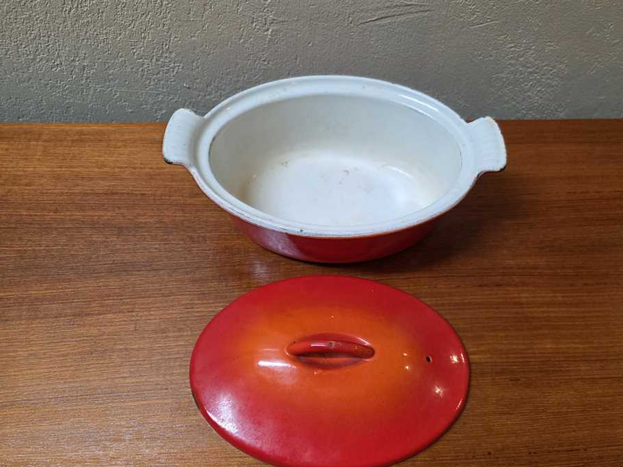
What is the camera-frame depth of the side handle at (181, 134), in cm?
45.7
